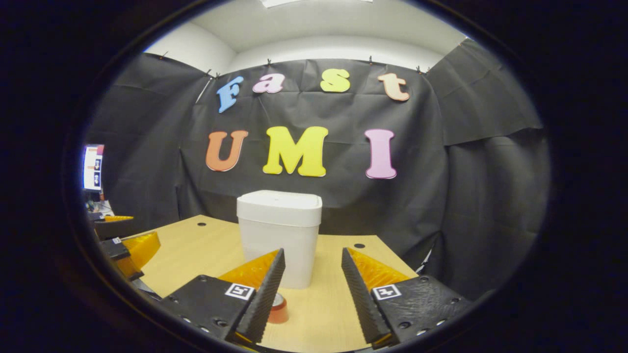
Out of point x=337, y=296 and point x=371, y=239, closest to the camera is point x=337, y=296.
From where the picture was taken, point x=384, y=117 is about 76.6 cm away.
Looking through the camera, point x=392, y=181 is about 76.8 cm away.
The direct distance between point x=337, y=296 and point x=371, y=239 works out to 49.9 cm.
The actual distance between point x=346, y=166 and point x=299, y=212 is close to 54.9 cm.
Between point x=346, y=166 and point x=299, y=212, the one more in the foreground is point x=299, y=212.
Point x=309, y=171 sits 82.8 cm from the camera.
